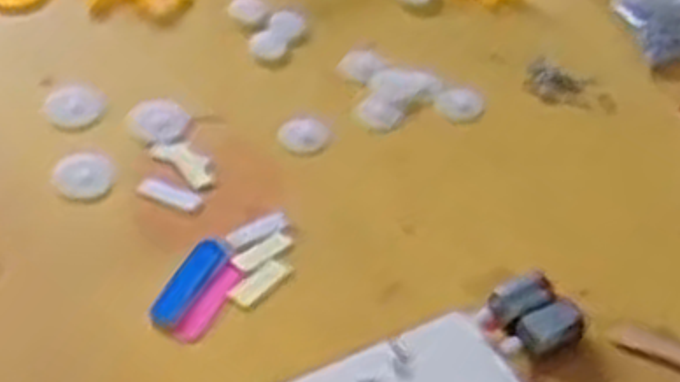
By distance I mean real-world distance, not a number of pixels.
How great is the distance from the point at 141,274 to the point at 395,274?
0.11 meters

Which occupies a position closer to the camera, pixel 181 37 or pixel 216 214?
pixel 216 214

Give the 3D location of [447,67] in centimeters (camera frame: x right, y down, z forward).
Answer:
(5.7, -6.5, 72.5)

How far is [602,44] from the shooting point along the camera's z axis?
734mm

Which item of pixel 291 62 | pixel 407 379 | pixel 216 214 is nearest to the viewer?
pixel 407 379

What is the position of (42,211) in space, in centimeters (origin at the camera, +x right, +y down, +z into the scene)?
(-13.4, 0.9, 64.0)

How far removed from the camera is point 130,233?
2.089 ft

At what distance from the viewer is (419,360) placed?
582 mm

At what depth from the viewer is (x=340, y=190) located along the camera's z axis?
665mm

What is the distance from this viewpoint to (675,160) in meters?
0.69

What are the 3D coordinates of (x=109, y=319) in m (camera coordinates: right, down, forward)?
(-0.097, 0.054, 0.602)

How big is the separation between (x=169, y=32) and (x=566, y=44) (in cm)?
21.2

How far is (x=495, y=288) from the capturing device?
0.61 meters

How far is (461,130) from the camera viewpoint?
681mm

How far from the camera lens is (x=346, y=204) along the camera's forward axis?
659mm

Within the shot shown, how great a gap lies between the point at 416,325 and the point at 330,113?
0.451ft

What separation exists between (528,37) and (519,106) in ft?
0.18

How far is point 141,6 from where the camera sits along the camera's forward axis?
0.74 metres

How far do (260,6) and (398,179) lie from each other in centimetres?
13.4

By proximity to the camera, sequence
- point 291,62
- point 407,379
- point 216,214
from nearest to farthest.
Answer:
1. point 407,379
2. point 216,214
3. point 291,62

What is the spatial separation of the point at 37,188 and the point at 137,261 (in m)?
0.06

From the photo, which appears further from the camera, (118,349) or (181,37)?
(181,37)
